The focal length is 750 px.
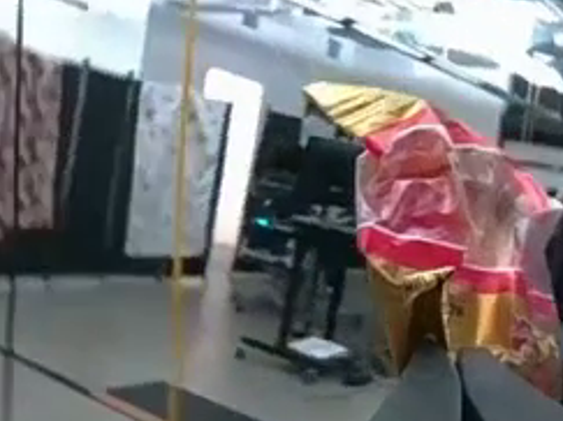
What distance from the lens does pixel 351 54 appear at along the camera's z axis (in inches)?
223.06

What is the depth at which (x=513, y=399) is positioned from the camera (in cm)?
8.2

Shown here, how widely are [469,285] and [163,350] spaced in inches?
189.89

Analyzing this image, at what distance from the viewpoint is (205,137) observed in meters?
5.85

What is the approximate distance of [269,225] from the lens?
17.066 ft

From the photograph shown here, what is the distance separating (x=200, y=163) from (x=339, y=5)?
1.56 metres

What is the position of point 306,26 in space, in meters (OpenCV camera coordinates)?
(0.210, -1.355, 5.692)

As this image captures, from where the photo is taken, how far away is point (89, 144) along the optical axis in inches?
234.61

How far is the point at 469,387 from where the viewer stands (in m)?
0.09

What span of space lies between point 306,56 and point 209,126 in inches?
35.35

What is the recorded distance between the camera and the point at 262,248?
540.7 centimetres

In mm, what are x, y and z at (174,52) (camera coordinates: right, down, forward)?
(-780, -1196, 5980)

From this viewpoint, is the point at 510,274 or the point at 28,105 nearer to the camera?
the point at 510,274

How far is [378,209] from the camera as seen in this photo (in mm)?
116

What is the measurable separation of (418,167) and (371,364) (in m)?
4.98

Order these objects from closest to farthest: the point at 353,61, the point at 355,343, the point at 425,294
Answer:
1. the point at 425,294
2. the point at 355,343
3. the point at 353,61

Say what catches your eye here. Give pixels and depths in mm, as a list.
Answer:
- red-and-gold candy packet (443, 234): 113 mm

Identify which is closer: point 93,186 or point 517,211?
point 517,211
